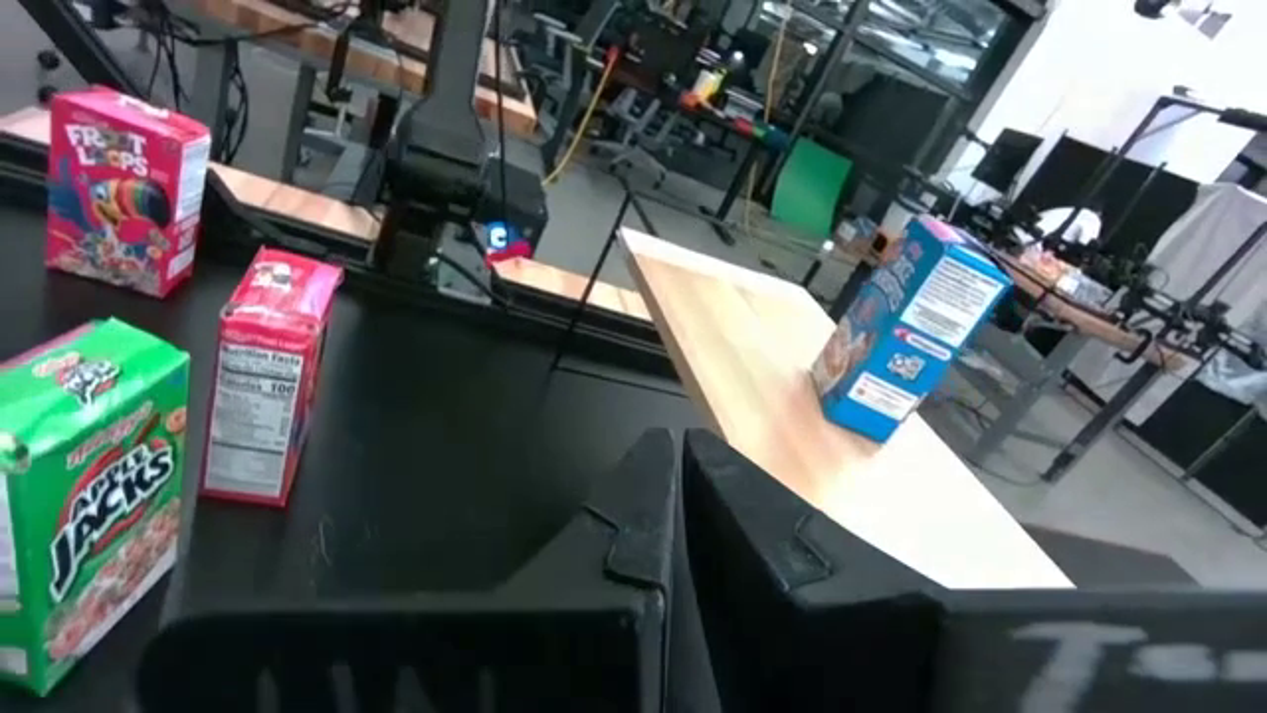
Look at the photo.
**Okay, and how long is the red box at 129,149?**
126 mm.

